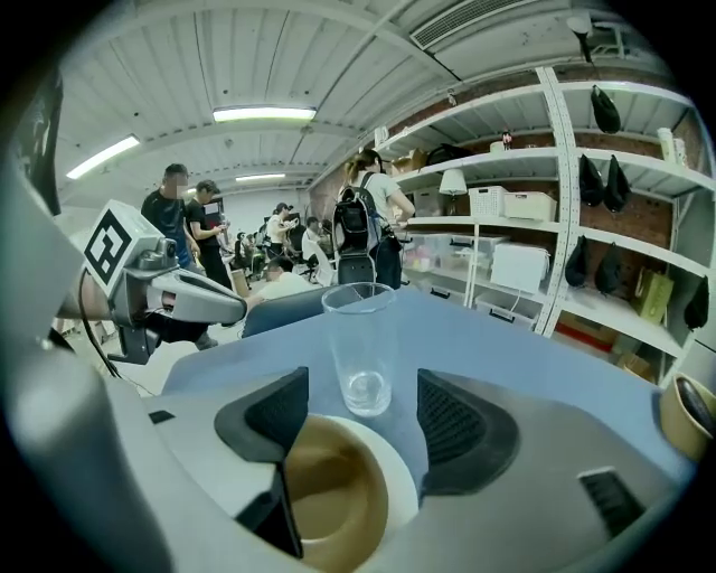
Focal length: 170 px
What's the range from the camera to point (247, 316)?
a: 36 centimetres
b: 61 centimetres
a
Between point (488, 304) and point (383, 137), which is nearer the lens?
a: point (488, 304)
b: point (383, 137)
a
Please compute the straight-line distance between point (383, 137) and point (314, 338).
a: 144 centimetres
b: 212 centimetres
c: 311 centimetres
b
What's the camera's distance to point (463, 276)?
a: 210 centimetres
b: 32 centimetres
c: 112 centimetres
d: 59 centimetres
c
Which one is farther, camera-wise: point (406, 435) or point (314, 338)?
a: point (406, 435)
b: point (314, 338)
b
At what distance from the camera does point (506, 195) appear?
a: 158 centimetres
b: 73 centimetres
b
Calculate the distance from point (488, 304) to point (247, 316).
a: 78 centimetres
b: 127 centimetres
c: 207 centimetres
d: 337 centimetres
b
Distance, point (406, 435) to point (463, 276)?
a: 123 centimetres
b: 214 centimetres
a
